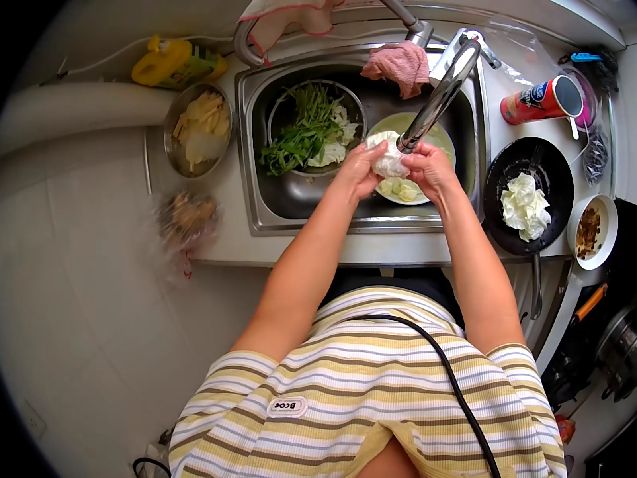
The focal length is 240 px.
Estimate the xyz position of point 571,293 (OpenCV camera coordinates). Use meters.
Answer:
(0.749, 0.163, 0.415)

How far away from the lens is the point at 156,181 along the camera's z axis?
632 millimetres

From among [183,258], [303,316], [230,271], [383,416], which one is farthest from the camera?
[230,271]

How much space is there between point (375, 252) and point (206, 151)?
0.485m

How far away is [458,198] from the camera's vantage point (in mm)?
333

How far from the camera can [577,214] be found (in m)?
0.309

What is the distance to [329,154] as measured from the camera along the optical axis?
0.614 metres

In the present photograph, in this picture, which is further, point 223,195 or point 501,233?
point 223,195

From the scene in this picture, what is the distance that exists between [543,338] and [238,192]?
1053 millimetres

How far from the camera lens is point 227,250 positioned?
0.659 meters

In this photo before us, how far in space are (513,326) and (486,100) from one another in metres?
0.449

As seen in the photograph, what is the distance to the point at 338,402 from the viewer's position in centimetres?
18.0

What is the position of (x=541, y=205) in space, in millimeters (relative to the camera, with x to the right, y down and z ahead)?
(485, -78, 366)

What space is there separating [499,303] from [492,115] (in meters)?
0.394

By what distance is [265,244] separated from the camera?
25.18 inches

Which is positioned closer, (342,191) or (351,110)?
(342,191)

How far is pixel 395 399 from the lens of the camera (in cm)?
16.9

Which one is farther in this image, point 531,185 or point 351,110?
point 351,110

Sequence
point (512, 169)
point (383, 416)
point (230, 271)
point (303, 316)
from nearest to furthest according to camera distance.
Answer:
point (383, 416)
point (303, 316)
point (512, 169)
point (230, 271)

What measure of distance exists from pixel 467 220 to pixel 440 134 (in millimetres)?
310

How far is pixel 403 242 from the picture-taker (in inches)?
20.59

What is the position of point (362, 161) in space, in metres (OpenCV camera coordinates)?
(0.072, -0.132, 0.397)

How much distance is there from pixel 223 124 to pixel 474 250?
22.90 inches
